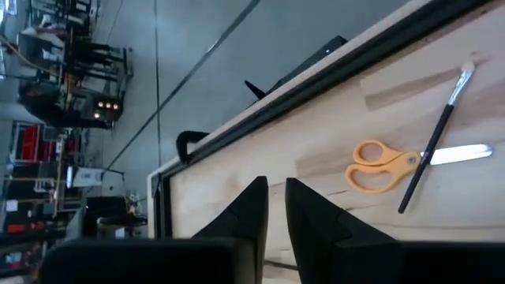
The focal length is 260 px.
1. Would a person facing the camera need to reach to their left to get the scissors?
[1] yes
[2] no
1
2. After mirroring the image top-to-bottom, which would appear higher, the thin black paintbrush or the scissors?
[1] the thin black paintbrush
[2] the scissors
2
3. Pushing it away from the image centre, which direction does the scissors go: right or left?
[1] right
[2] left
1
